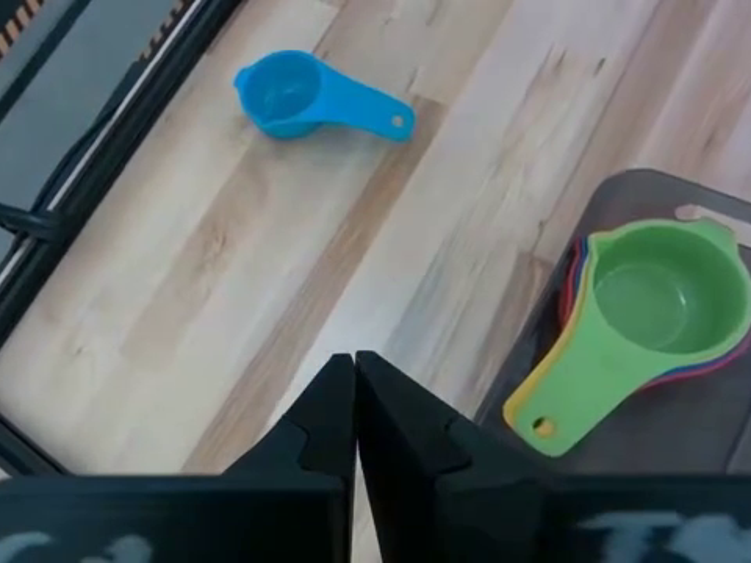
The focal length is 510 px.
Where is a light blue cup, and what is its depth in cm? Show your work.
Location: (298, 94)
Edges: (238, 93), (393, 97)
Span in the image = sqrt((393 - 238)**2 + (97 - 93)**2) = 155 px
Real span ~ 11.9 cm
Distance from the camera = focal length * real span / span in the image = 510 * 11.9 / 155 = 39.2 cm
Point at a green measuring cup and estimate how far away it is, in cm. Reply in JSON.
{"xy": [667, 307], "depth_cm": 27.6}
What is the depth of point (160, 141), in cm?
43.7
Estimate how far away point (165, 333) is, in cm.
38.0
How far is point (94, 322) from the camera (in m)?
0.40
